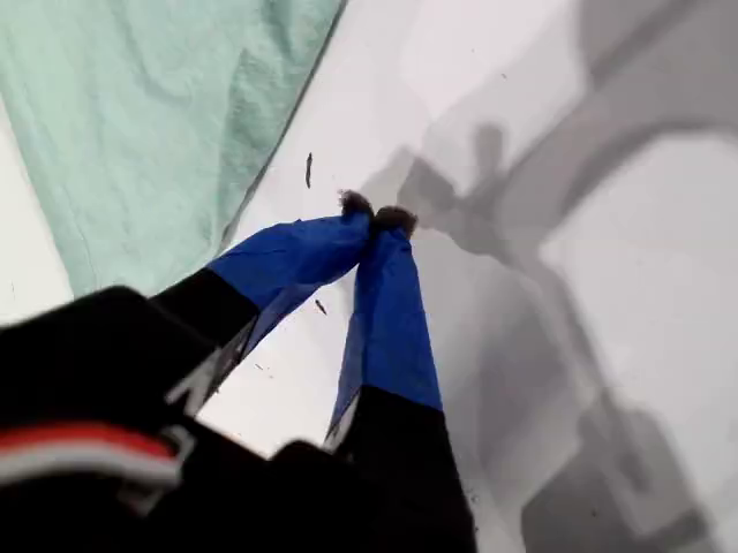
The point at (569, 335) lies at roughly 145 mm from the camera.
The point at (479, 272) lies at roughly 156 mm from the camera.
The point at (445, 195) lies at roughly 156 mm from the camera.
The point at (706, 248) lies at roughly 120 mm from the camera.
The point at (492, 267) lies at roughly 153 mm from the camera.
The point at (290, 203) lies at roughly 196 mm from the camera.
